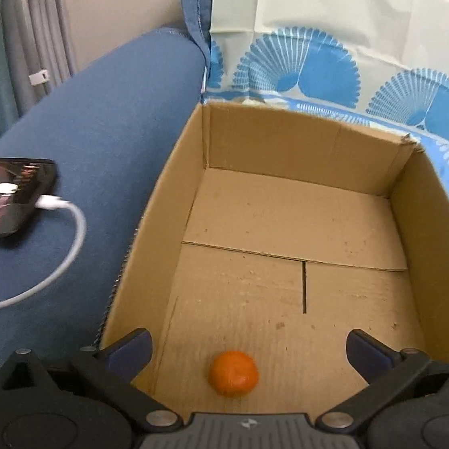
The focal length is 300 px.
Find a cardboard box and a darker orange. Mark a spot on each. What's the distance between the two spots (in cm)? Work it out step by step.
Cardboard box: pixel (432, 216), depth ≈ 28.9 cm
Darker orange: pixel (234, 372), depth ≈ 21.6 cm
Offset across the image ≈ 25.5 cm
Depth offset = 28.9 - 21.6 = 7.3 cm
Total distance = √(offset across the image² + depth offset²) = √(25.5² + 7.3²) = 26.5 cm
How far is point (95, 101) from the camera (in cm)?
27.0
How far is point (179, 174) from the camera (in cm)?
27.4
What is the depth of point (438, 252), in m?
0.270
